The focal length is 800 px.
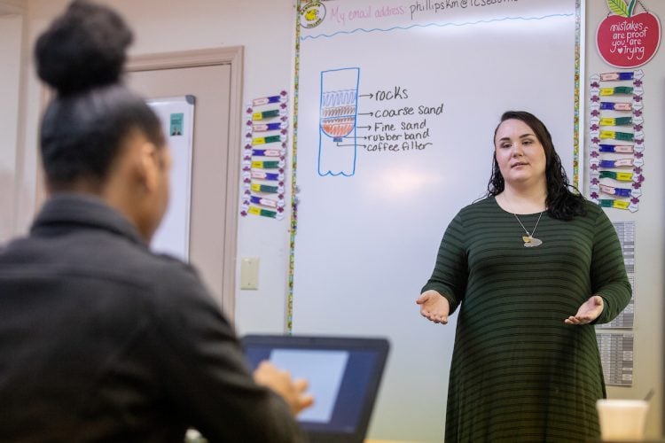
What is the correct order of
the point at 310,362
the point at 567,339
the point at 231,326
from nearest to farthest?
the point at 231,326
the point at 310,362
the point at 567,339

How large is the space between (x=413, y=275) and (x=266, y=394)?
2353 millimetres

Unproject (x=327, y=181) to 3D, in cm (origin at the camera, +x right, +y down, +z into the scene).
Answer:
(-2, -17, 346)

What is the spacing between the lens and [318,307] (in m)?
3.42

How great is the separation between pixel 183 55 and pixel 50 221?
9.79 feet

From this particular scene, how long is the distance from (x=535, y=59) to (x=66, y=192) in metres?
2.49

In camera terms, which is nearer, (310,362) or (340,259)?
(310,362)

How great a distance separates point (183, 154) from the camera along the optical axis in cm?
377

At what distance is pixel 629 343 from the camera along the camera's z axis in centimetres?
289

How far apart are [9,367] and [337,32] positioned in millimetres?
2827

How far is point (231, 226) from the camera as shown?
3.62 m

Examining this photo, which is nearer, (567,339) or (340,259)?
(567,339)

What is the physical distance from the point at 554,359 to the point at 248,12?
213cm

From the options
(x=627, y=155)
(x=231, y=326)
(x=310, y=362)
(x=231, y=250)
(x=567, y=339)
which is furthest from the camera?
(x=231, y=250)

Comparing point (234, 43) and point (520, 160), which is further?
point (234, 43)

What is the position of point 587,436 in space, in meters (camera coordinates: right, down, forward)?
(0.77, 0.65, 2.43)

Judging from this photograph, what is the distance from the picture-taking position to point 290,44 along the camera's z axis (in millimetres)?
3588

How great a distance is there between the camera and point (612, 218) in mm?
2961

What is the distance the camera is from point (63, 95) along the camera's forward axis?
1.00 meters

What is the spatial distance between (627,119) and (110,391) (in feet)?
8.35

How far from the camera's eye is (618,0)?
303 centimetres

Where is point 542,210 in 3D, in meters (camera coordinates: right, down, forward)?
(0.69, -0.04, 2.64)

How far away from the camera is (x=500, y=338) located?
2.54 metres
